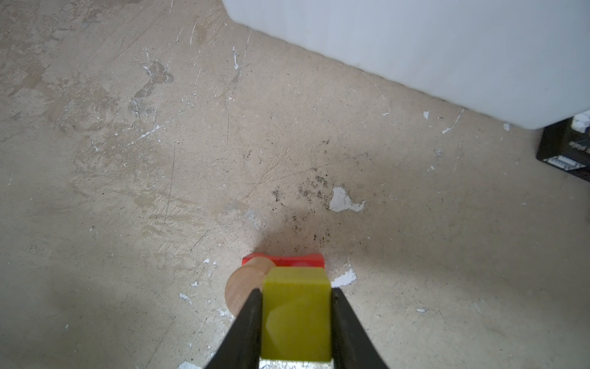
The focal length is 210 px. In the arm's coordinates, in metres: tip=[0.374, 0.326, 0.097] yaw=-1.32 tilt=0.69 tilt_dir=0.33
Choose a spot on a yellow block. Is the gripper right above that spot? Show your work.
Yellow block: at (296, 288)
Going straight down, the gripper lands at: (292, 301)
Gap right in the image ≈ 0.003 m
Gap up in the image ≈ 0.007 m
Image right, in the arm's axes = (cos(yaw), sin(yaw)) = (cos(-1.32), sin(-1.32)) = (0.248, -0.969)
Image up, in the arm's axes = (-sin(yaw), cos(yaw)) = (0.969, 0.248)
Move = gap right * image right + gap up * image up = 0.003 * (0.248, -0.969) + 0.007 * (0.969, 0.248) = (0.008, -0.001) m
Goal = tip + move = (0.374, 0.326) + (0.008, -0.001) = (0.382, 0.325) m
Distance to move = sqrt(0.008^2 + (-0.001)^2) = 0.008 m
Lined up (within 0.02 m)? 0.008 < 0.02, so yes
